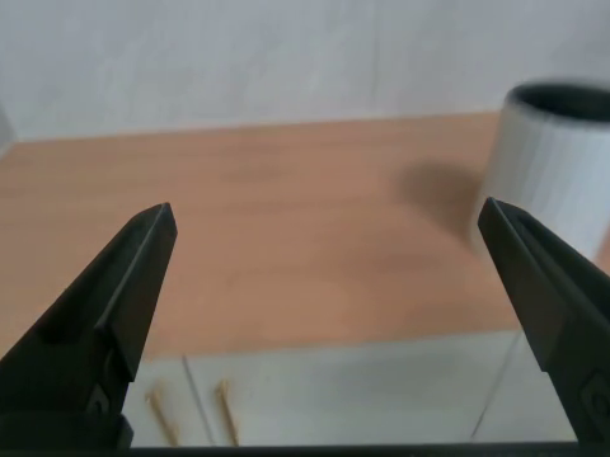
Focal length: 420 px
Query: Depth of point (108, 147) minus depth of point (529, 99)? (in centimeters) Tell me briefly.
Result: That's about 36.8 cm.
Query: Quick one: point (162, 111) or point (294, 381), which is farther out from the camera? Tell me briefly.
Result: I think point (162, 111).
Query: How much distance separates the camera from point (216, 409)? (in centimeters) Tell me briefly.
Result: That's 52.4 cm.
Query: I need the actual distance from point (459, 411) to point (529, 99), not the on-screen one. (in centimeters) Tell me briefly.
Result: 45.1 cm or so.
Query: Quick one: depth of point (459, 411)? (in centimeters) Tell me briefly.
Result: 61.8 cm.
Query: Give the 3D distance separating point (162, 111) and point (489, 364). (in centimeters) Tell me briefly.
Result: Best guess: 78.1 cm.
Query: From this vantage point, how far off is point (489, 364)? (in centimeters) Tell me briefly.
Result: Depth: 53.4 cm.
